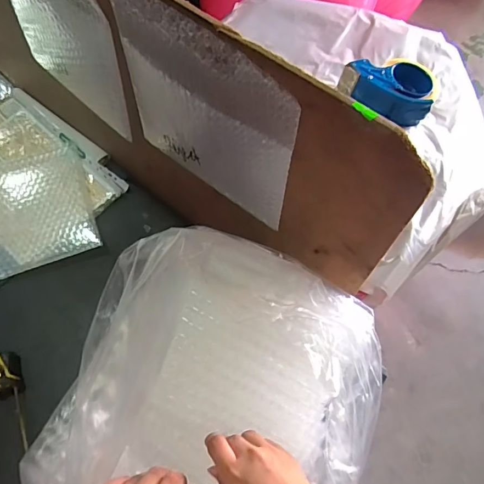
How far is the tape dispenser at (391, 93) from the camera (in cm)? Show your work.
Edges: (346, 64), (430, 110)
True size ~ 16.9 cm
Size in pixels = sqrt((430 - 346)**2 + (110 - 64)**2) = 96 px
Focal length ~ 410 px
Distance = focal length * true size / size in pixels = 410 * 16.9 / 96 = 72.2 cm
